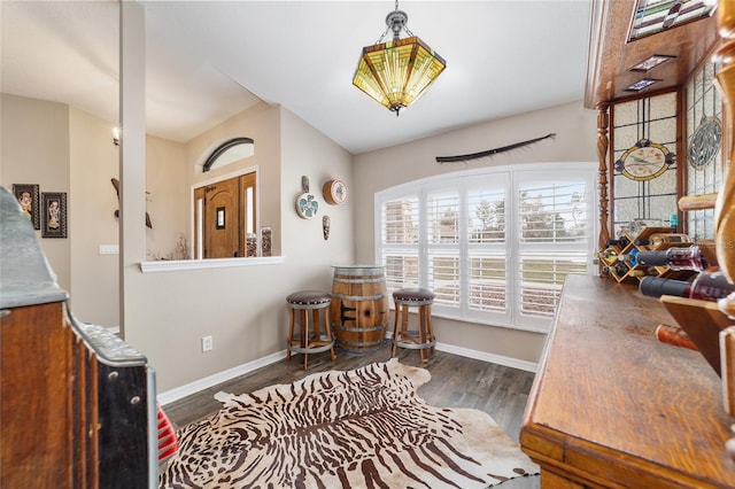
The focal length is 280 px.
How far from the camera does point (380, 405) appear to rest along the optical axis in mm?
2068

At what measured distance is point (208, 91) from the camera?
304 centimetres

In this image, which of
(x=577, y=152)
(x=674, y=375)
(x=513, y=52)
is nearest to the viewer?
(x=674, y=375)

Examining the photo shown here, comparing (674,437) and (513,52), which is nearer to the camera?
(674,437)

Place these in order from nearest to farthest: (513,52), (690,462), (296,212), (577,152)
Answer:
(690,462), (513,52), (577,152), (296,212)

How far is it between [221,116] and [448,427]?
13.4 ft

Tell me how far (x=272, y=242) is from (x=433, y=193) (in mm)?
1873

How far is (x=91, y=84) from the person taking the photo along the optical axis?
2.90 m

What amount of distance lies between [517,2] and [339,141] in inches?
90.1

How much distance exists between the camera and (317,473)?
4.83 feet

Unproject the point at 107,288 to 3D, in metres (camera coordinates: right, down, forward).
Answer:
(-3.17, 0.54, 3.47)

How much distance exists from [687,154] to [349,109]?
2501 mm

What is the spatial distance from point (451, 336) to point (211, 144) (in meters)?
4.01

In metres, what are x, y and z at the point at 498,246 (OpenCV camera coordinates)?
(1.31, 0.02, 2.84)

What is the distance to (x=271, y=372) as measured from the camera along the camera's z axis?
264 centimetres

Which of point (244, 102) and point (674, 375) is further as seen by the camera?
point (244, 102)

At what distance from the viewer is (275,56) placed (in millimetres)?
2322

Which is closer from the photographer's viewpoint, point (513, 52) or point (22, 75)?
point (513, 52)

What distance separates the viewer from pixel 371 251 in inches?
149

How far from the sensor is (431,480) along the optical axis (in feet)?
4.68

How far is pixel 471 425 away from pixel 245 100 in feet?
12.2

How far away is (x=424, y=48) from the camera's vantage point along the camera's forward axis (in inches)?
57.4

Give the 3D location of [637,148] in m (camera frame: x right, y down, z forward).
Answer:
(1.37, -0.49, 1.44)
